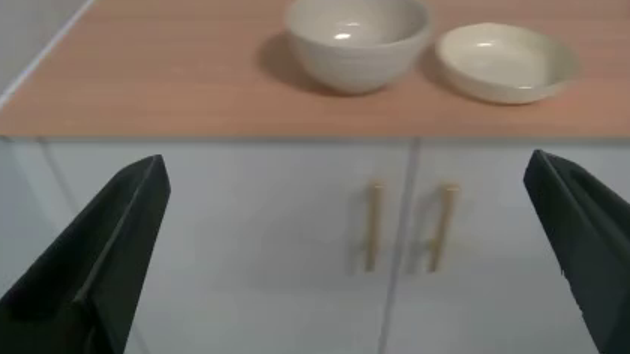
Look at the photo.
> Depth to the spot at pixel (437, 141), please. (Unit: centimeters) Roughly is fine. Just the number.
48
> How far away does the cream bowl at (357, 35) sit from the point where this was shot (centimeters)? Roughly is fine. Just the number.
53
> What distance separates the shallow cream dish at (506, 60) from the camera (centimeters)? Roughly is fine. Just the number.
53
